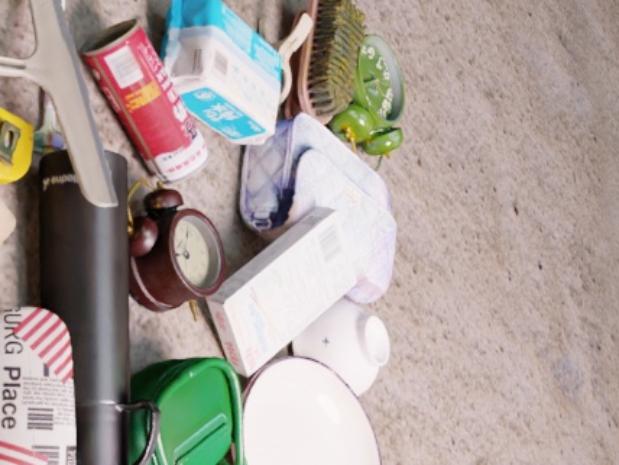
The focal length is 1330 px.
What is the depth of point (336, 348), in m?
1.28
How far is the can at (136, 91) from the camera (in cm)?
110.7
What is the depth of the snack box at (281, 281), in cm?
120.1
